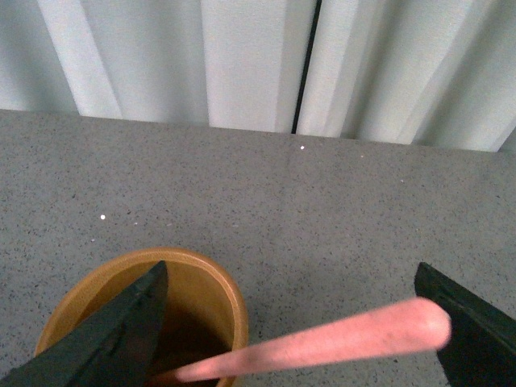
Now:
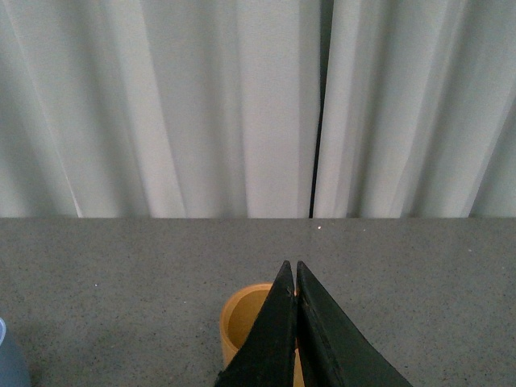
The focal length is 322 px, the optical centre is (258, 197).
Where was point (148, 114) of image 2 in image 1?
out of view
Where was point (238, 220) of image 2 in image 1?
[193, 128]
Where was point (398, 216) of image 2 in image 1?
[409, 142]
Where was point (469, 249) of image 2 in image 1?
[496, 195]
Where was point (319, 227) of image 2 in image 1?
[302, 147]
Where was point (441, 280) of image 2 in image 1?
[457, 235]
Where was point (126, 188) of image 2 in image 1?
[37, 68]
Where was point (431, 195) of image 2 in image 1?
[457, 118]
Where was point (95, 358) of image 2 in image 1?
out of view
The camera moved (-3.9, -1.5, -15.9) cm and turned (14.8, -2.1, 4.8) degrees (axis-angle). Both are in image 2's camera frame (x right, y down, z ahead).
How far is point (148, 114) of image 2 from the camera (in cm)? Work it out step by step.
Same point in image 1: out of view, so can't triangulate
Depth ≈ 52.7 cm
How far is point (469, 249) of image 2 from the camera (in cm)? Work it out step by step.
Same point in image 1: (496, 195)
Lens distortion: small
With the camera's turn undone = (496, 195) rotated by (-14.8, 2.1, -4.8) degrees = (524, 259)
Parallax in x = 524 - 469 = 55 px
Pixels from centre = 524 - 258 = 266 px
Depth = (focal length · move right - pixels from centre · move ahead) / parallax = (322 · (-3.9) - 266 · (-15.9)) / 55 = (-1255.8 - (-4229.4)) / 55 = 2973.6 / 55 = 54.1 cm
